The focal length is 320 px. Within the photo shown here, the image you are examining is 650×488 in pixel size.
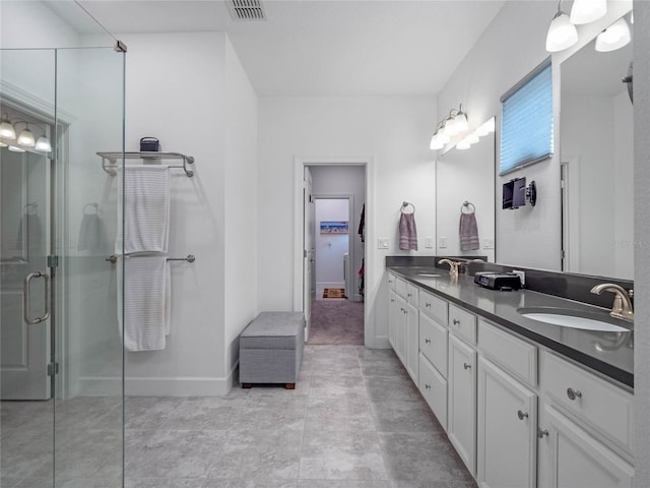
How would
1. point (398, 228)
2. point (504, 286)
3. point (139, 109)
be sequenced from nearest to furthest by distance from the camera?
point (504, 286) < point (139, 109) < point (398, 228)

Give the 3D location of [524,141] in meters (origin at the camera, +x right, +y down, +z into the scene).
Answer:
(1.18, -0.60, 1.88)

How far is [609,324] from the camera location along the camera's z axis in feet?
3.63

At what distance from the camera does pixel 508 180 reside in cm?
209

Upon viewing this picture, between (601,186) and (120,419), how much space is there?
7.81 feet

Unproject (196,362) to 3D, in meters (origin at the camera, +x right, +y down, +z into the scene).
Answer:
(-0.94, 0.86, 2.31)

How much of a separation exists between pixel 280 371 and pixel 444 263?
1.77 metres

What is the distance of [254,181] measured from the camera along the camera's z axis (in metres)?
3.19

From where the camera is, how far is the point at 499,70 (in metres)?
2.17

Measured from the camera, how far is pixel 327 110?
10.8 ft

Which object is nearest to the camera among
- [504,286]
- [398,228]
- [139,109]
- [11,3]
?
[11,3]

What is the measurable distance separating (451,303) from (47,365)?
179cm

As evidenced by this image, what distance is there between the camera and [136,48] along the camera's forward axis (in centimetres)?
230

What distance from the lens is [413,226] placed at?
127 inches

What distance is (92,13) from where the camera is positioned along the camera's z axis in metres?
2.13

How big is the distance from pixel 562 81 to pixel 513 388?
1.48 m

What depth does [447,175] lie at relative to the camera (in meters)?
3.05

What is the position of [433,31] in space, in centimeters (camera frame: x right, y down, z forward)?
(78, -154, 230)

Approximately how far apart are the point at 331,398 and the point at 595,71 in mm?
2309

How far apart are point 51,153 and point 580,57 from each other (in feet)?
7.61

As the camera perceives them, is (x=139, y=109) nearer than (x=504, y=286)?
No

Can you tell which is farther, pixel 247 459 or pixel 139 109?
pixel 139 109

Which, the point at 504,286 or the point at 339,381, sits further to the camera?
the point at 339,381
